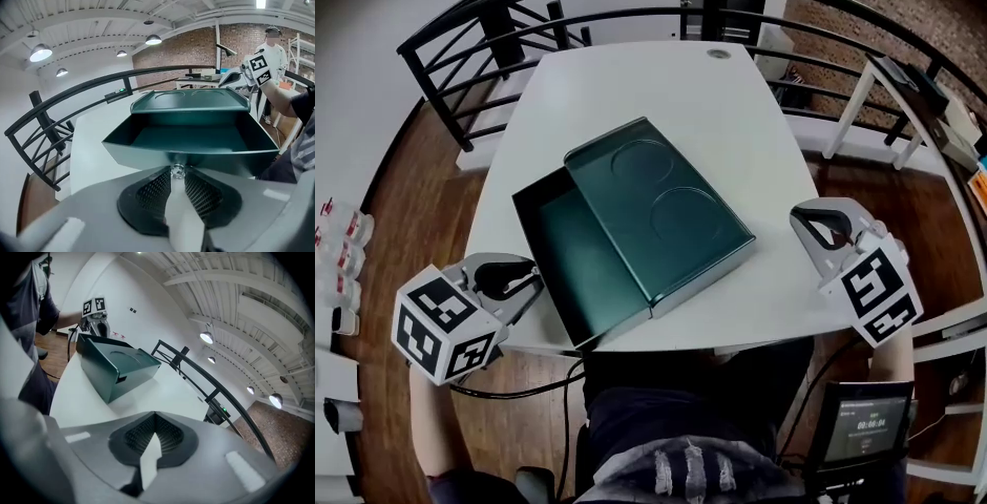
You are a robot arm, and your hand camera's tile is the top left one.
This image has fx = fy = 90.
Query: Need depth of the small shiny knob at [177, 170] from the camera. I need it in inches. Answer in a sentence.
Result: The estimated depth of the small shiny knob at [177, 170] from the camera is 4.3 in.
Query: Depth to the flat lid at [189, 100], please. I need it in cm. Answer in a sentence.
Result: The range from the camera to the flat lid at [189, 100] is 18.2 cm.
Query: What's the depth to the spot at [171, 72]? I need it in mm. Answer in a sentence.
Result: Measured from the camera, the spot at [171, 72] is 2980 mm away.
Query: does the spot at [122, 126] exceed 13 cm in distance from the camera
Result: Yes.
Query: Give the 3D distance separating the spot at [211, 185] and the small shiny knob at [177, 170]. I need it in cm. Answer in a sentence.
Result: The 3D distance between the spot at [211, 185] and the small shiny knob at [177, 170] comes to 5.4 cm.
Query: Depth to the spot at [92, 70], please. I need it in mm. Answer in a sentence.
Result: In this image, the depth of the spot at [92, 70] is roughly 3266 mm.
